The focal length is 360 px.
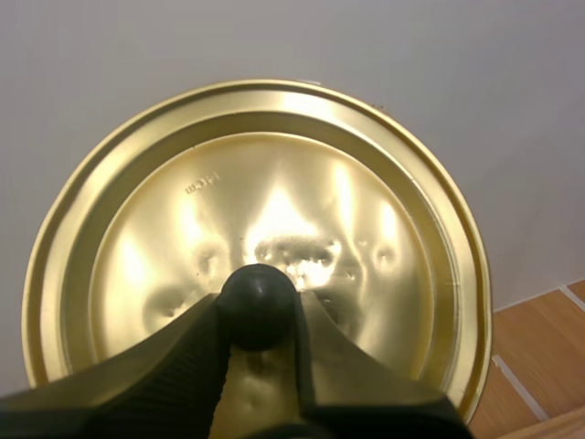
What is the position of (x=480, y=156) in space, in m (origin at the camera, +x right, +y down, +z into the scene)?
(0.166, -0.056, 0.323)

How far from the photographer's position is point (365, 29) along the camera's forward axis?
22.7 cm

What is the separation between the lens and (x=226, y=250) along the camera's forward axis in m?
0.15

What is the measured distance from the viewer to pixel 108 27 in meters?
0.21

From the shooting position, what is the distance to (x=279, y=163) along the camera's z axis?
0.511 feet

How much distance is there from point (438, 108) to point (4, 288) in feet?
1.24

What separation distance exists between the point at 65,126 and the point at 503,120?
33.9cm

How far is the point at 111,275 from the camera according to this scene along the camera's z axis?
0.481 ft

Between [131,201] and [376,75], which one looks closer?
[131,201]

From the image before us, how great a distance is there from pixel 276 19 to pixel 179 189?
0.441ft

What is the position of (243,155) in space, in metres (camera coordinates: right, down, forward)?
(-0.024, -0.028, 0.156)

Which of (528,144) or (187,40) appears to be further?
(528,144)

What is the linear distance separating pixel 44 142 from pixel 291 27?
0.18 metres

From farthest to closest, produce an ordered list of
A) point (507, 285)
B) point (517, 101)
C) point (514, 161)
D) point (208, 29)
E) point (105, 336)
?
point (507, 285) > point (514, 161) > point (517, 101) > point (208, 29) > point (105, 336)

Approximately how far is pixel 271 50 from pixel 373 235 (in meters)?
0.15

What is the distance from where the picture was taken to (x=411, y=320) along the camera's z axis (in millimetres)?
148

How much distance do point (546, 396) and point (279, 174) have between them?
1.625ft

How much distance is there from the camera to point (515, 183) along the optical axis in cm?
36.2

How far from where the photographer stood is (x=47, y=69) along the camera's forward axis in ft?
0.71

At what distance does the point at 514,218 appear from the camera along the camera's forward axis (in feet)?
1.32

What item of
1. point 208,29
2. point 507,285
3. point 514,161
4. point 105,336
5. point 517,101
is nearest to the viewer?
point 105,336

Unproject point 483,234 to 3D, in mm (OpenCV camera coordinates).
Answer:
(212, 18, 406)

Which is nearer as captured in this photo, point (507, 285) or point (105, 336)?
point (105, 336)
